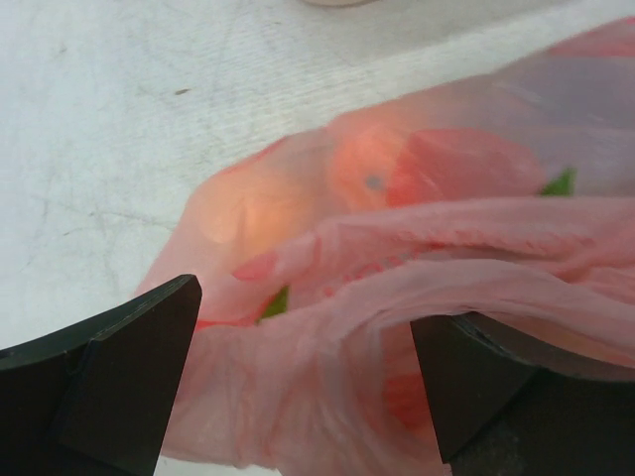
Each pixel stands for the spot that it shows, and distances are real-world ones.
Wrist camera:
A straight line from the spot at pixel <483, 321> to the spot at pixel <99, 23> would be 37.5 centimeters long.
The estimated depth of the spot at pixel <99, 23> from the camera is 32.1 centimeters.
In camera coordinates, the spot at pixel <23, 74> has a depth of 33.8 centimeters.
The camera is separated from the spot at pixel <157, 39> by 30.8 centimeters.
A straight line from the spot at pixel <190, 249> to the spot at pixel <23, 74> would be 22.8 centimeters long.
The distance between the camera and the spot at pixel <190, 249> comes out to 28.9 centimeters.
The distance between the camera and the spot at pixel <604, 371> comes out to 6.5 centimeters.
